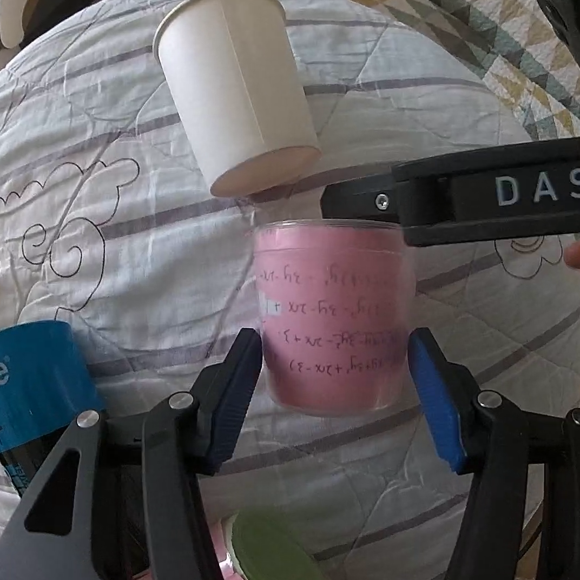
### Working right-to-left across the frame, which of the white paper cup at <224, 51> and the pink cup at <335, 285> gets handled last, the pink cup at <335, 285> or the white paper cup at <224, 51>?
the white paper cup

### Wedging a spacer between the white paper cup at <224, 51> and the pink cup at <335, 285>, should it be placed just right or left of the pink cup at <335, 285> in the image?
left

